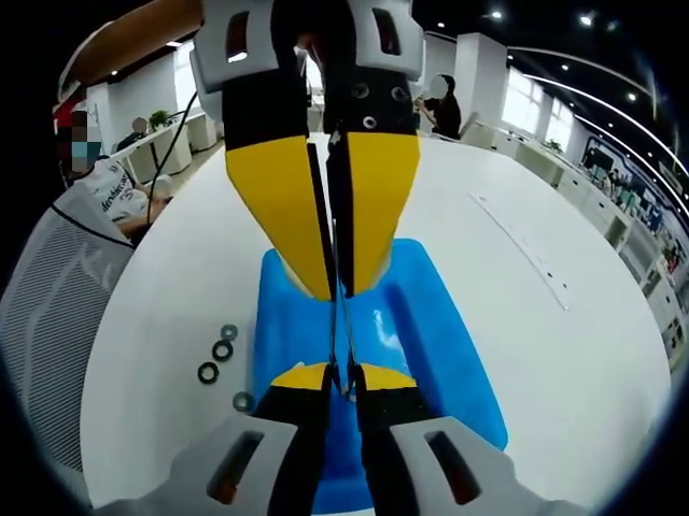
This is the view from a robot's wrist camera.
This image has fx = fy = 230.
**Question:** Say which is nearer to the lens: the spot at 418,251 or the container at 431,345.
**Answer:** The container at 431,345

**Question:** Find how much deeper the spot at 443,269 is than the spot at 385,229 in this image. (Unit: centimeters)
**Answer:** 16.8 centimetres

**Question:** Distance of the spot at 455,169 from the lens? (Unit: centimeters)
**Answer:** 48.6 centimetres

